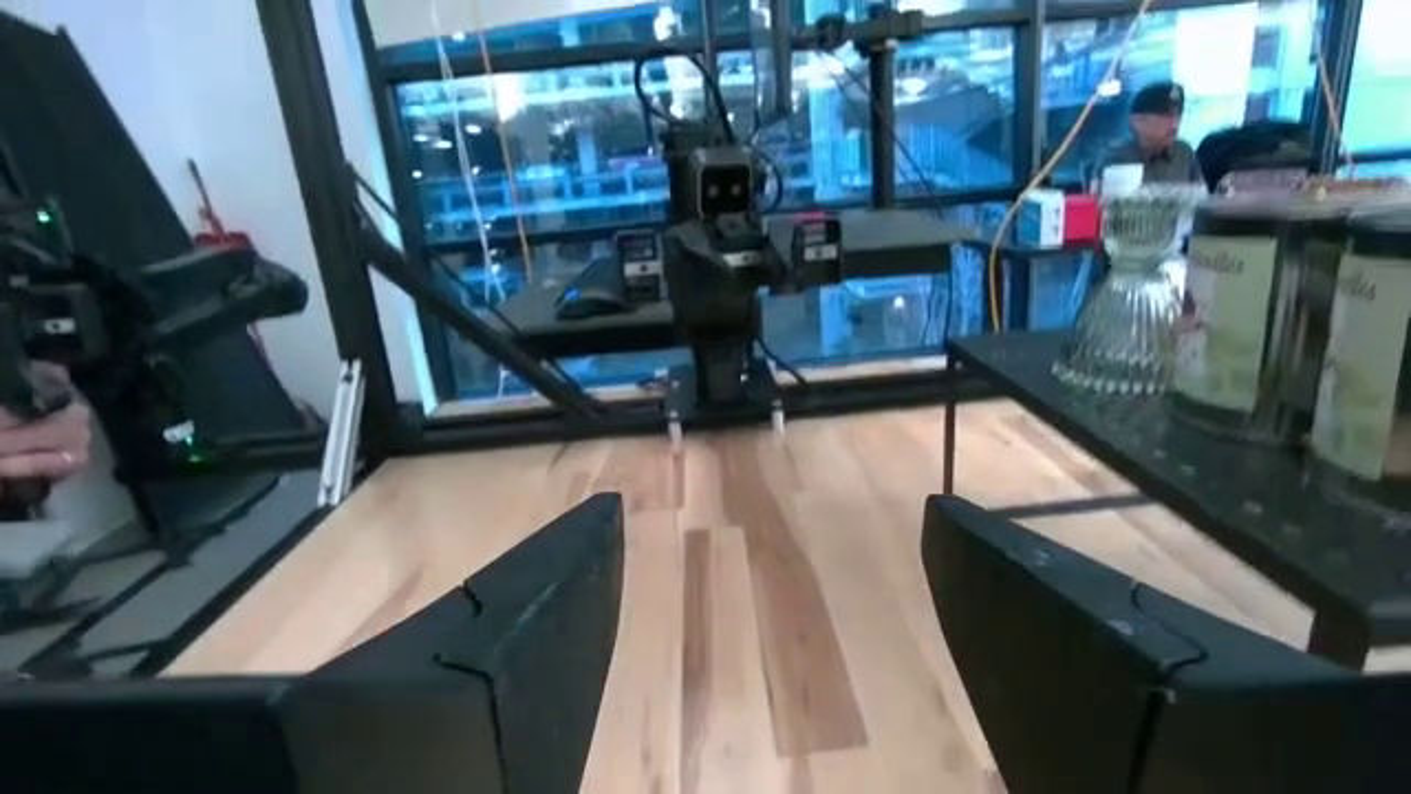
How long is the printed label seen at (1231, 261) physically? Reply in plain English.
Roughly 67 millimeters.

